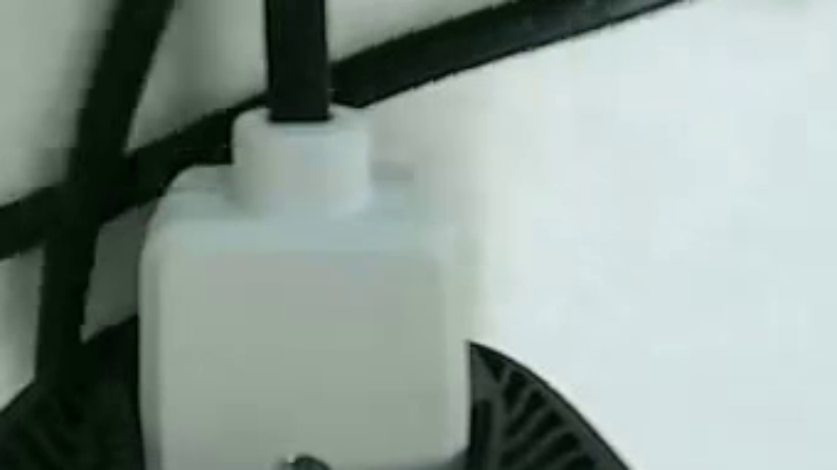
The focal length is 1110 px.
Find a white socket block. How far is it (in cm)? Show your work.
Pixel: (296, 375)
Edge pixels: (141, 390), (468, 390)
Span in pixels = 468 - 141 = 327 px
Physical span ~ 3.0 cm
Depth = focal length * physical span / span in pixels = 1110 * 3.0 / 327 = 10.2 cm
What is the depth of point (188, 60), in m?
0.111
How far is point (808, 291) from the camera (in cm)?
12.9
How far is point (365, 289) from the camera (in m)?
0.096
